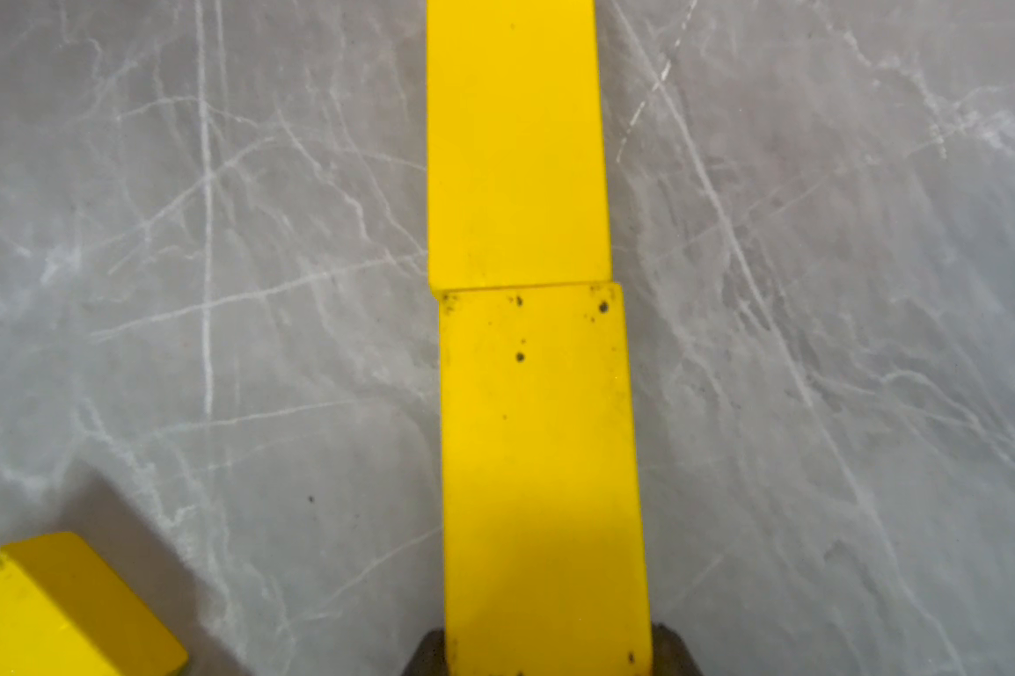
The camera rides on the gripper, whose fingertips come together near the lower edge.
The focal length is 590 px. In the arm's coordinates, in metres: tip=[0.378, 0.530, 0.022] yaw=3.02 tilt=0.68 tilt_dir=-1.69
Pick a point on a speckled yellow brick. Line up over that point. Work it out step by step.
Speckled yellow brick: pixel (539, 487)
Spot straight below the gripper: (558, 665)
Error right in the image ≈ -0.003 m
Error up in the image ≈ 0.027 m
Image right, in the arm's axes = (cos(yaw), sin(yaw)) = (cos(3.02), sin(3.02)) = (-0.993, 0.121)
Image up, in the arm's axes = (-sin(yaw), cos(yaw)) = (-0.121, -0.993)
Move = error right × image right + error up × image up = -0.003 × (-0.993, 0.121) + 0.027 × (-0.121, -0.993) = (0.000, -0.027) m
New position = tip + move = (0.378, 0.530) + (0.000, -0.027) = (0.378, 0.503) m
Distance to move = √(0.000² + (-0.027)²) = 0.027 m
Already lined up (within 0.02 m)? 0.027 ≥ 0.02, so no
